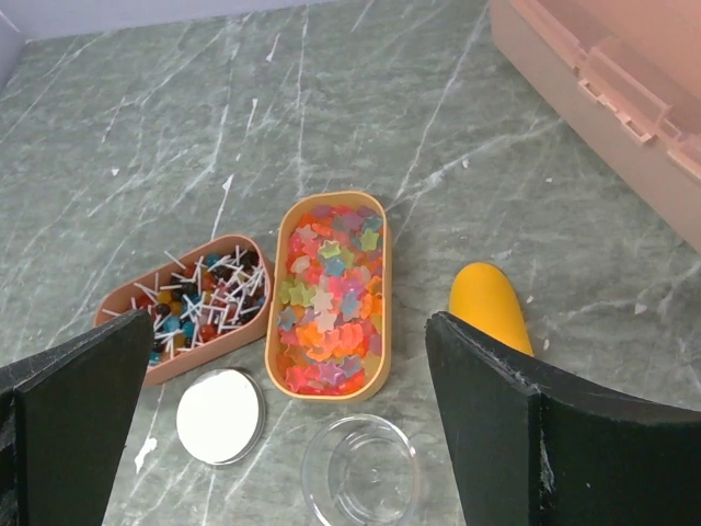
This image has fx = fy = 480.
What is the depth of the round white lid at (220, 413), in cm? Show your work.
True span ≈ 8.2 cm
Edges: (220, 369), (220, 464)
Span in pixels = 464 − 369 = 95 px
Depth = focal length × true span ÷ span in pixels = 480 × 8.2 ÷ 95 = 41.4 cm
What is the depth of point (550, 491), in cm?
7.4
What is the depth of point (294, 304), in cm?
42.9
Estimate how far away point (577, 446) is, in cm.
6.7
